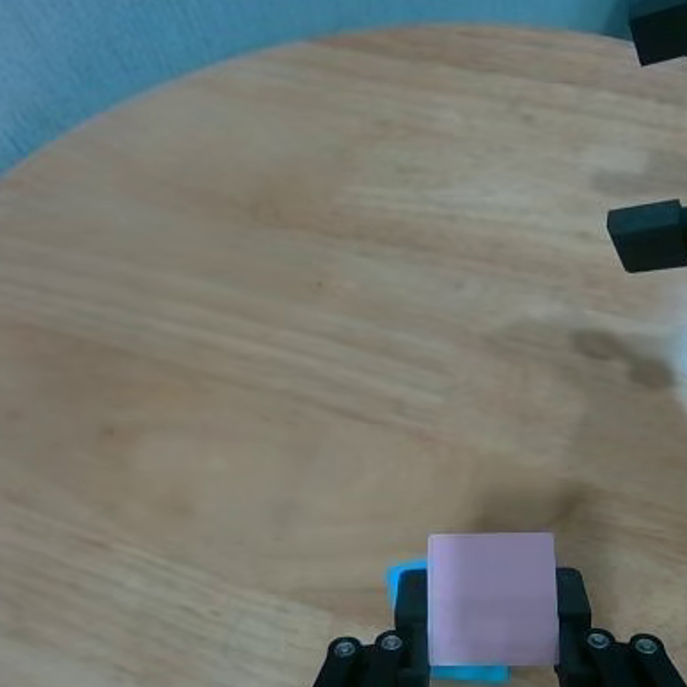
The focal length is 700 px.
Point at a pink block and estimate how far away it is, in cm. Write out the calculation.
Pixel: (492, 583)
Opposite edges: (493, 535), (493, 664)
Size in the image = 664 - 535 = 129 px
Real size ≈ 2.9 cm
Depth = focal length * real size / size in the image = 700 * 2.9 / 129 = 15.7 cm
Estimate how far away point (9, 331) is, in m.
0.319
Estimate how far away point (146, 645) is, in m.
0.262
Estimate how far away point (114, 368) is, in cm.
30.8
